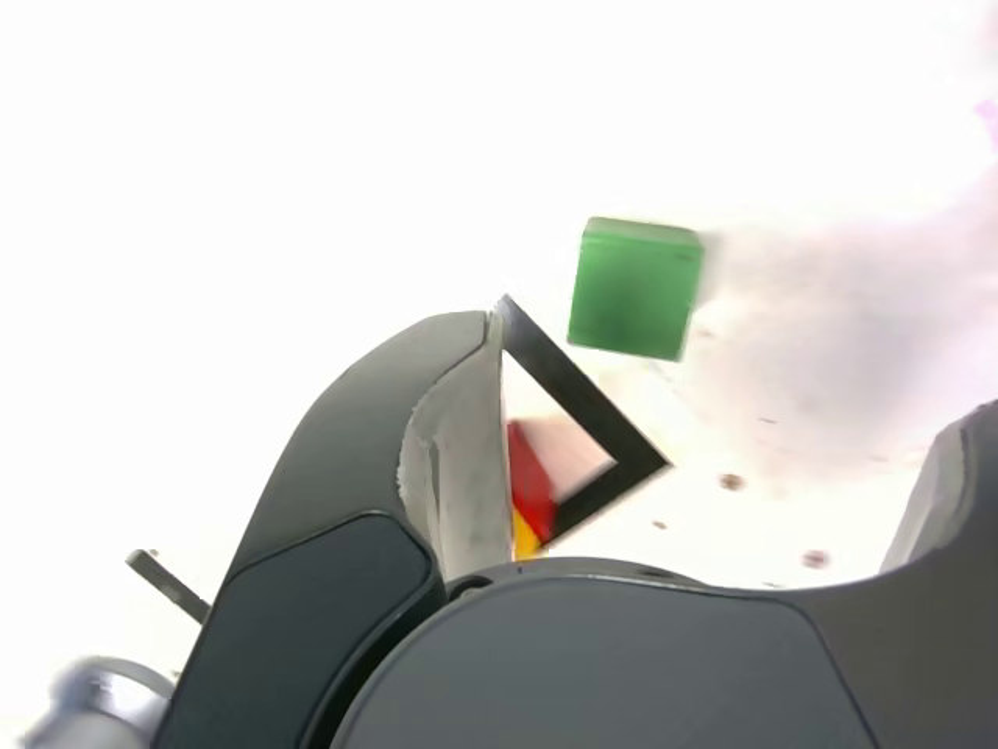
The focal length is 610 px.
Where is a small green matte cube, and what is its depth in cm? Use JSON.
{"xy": [640, 269], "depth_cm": 19.6}
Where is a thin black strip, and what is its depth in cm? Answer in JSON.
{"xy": [141, 560], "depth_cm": 36.1}
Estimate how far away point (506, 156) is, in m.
0.23
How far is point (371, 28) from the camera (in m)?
0.22
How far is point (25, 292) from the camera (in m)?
0.30
